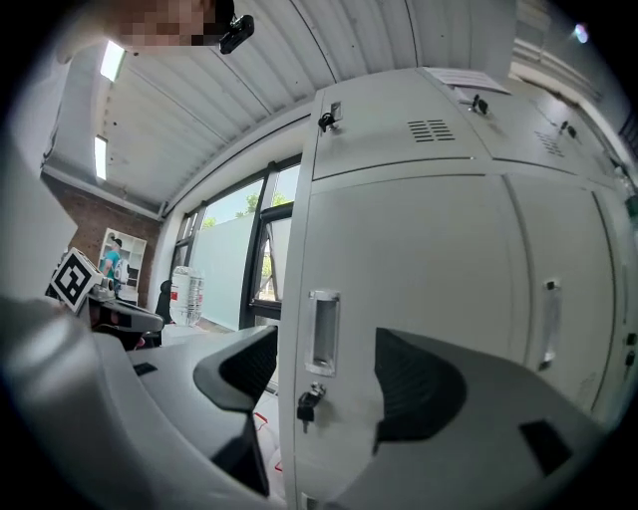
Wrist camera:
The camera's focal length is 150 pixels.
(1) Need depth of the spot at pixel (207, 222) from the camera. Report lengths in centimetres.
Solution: Approx. 201.9 centimeters.
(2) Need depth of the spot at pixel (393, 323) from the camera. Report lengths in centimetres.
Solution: Approx. 14.3 centimeters.
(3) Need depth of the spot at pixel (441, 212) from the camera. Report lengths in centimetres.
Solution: Approx. 14.6 centimeters.
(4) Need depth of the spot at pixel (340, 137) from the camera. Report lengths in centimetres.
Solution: Approx. 24.1 centimeters.
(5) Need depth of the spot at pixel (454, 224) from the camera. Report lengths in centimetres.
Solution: Approx. 13.7 centimeters.
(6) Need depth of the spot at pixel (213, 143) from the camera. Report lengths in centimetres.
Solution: Approx. 141.1 centimeters.
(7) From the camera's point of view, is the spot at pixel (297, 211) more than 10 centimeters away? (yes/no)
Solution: Yes.
